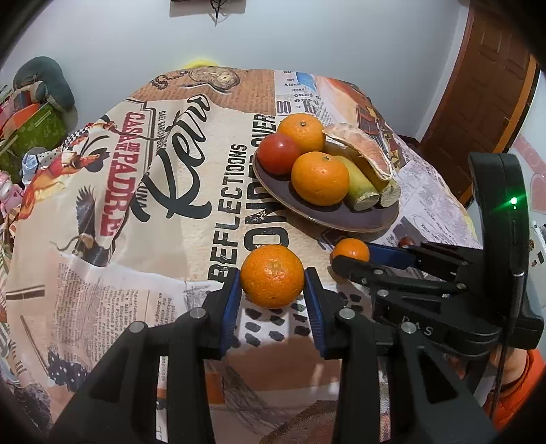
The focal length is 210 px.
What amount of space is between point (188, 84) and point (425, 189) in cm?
51.3

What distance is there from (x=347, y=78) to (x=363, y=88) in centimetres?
17.4

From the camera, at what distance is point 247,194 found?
0.23m

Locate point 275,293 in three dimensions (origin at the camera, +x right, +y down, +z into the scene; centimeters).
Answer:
(0.1, 3.8, 10.5)

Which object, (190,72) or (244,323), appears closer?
(244,323)

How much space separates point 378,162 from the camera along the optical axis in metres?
0.22

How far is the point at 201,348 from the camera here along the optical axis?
2.45 inches

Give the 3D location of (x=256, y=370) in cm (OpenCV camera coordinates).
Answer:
(-1.2, 10.4, 11.8)

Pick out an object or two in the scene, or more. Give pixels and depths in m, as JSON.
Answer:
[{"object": "round table", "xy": [119, 205], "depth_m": 0.192}]

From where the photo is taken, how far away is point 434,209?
10.70 inches

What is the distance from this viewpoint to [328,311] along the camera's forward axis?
0.08 m

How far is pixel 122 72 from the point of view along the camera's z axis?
0.75 metres

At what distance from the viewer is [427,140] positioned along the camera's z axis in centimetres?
164.0

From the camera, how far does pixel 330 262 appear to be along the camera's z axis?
0.19m

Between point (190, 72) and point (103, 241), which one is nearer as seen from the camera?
point (103, 241)

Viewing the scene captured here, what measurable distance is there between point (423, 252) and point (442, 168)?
214.2 cm

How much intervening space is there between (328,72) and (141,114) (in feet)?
4.31

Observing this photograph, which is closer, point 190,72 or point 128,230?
point 128,230
